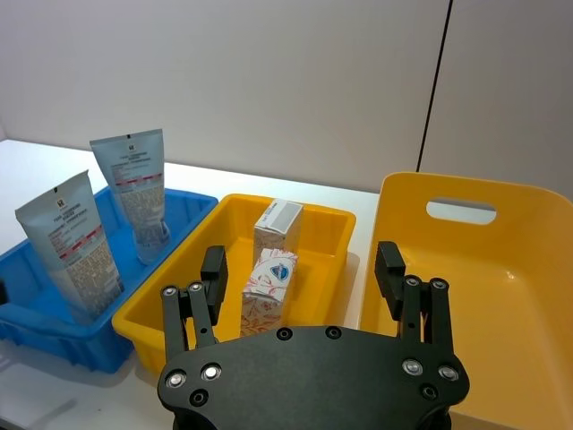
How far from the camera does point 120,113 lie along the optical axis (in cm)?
69.0

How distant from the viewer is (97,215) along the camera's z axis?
0.312 meters

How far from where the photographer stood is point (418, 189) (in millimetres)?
420

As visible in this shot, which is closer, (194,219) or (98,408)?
(98,408)

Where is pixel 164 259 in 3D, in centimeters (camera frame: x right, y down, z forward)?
(-13.3, 4.8, 37.6)

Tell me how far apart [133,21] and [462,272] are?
2.049 feet

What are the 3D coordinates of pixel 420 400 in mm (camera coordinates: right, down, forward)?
(37, 52, 98)

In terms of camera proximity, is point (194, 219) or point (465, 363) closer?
point (465, 363)

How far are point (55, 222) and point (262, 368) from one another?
245mm

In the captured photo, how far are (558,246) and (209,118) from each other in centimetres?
54.2

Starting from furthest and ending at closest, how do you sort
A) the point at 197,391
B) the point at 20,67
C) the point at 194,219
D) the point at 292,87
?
1. the point at 20,67
2. the point at 292,87
3. the point at 194,219
4. the point at 197,391

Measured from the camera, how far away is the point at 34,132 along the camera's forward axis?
809 millimetres

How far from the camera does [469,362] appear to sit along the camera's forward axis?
33.9 centimetres

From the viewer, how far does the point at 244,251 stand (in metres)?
0.483

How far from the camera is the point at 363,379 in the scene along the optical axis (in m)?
0.104

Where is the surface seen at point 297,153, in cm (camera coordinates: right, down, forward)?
(1.6, -10.5, 61.2)

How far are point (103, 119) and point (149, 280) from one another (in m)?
0.514

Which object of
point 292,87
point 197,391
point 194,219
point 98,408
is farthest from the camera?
point 292,87

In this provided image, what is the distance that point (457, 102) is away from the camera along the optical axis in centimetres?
47.8

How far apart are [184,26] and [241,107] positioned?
149mm

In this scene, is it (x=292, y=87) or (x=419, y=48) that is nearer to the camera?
(x=419, y=48)

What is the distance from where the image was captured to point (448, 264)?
45.5 cm

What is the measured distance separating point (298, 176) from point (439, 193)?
279mm
